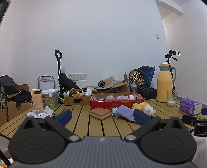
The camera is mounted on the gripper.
Checking: how far is the small blue plush at (114, 111) from my camera right now?
0.480 metres.

Please identify which of the spot at pixel (42, 96) and the spot at pixel (107, 43) is nearest the camera.
The spot at pixel (42, 96).

camera to the spot at pixel (67, 64) distance pls
1.241 metres.

What's the extra depth of the spot at pixel (54, 25) beyond the spot at pixel (52, 100)?
0.550 metres.

Find the depth of the spot at pixel (36, 73).
1.198 metres.

What's the depth of the spot at pixel (138, 93) in this frame?
0.922 metres.

Measure the straight-line distance from the spot at pixel (138, 93) to the small blue plush at (114, 111).
0.534 metres.

